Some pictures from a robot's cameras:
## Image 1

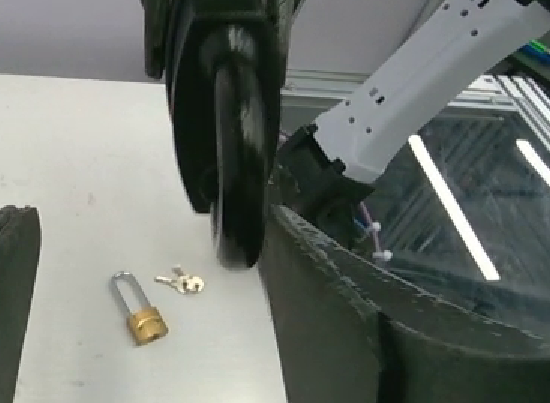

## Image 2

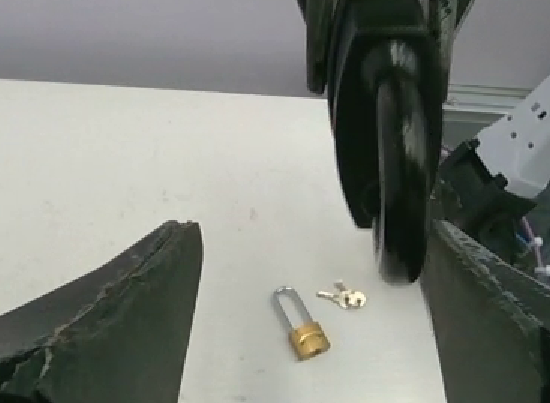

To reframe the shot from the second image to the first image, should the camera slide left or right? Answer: right
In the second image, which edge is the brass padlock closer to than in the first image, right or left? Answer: right
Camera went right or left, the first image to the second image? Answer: left
